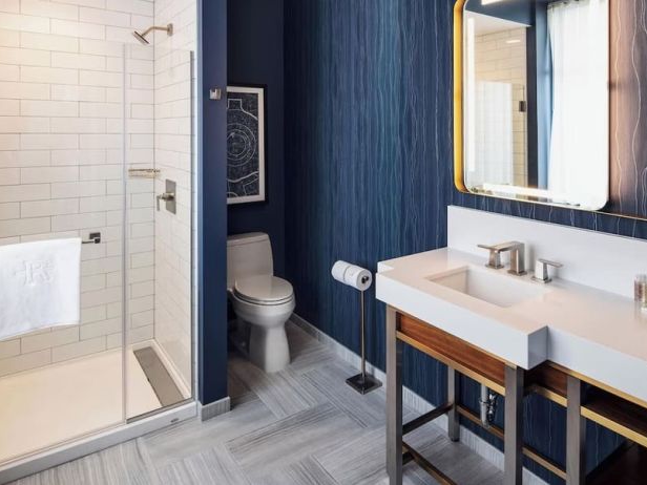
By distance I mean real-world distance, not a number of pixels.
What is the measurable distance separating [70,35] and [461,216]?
100 inches

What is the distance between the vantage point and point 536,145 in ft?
6.03

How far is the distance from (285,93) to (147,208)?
1536 millimetres

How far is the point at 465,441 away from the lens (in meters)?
2.27

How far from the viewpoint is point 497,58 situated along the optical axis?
1948 mm

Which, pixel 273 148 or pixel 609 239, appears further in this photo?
pixel 273 148

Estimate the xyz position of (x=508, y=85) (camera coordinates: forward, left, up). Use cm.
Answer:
(192, -72, 61)

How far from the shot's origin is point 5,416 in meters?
2.44

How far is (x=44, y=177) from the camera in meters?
2.51

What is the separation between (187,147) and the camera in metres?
2.49

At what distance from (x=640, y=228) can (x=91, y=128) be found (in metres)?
2.43

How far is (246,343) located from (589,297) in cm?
227

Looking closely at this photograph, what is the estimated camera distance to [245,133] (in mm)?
3445

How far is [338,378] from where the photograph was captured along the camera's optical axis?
9.61 feet

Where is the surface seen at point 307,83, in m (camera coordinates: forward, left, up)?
(3.33, 0.11, 1.07)

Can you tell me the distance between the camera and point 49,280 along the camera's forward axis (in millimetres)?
2284

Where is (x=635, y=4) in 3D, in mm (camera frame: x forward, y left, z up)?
(1486, -951, 724)

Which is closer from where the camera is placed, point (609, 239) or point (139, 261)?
point (609, 239)

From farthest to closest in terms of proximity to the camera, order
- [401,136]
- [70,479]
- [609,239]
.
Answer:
[401,136]
[70,479]
[609,239]

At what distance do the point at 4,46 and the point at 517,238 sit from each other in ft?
8.58

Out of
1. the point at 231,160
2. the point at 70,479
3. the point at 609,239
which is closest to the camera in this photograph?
the point at 609,239

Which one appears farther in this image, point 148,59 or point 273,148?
point 273,148

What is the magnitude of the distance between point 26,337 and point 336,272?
1603 millimetres
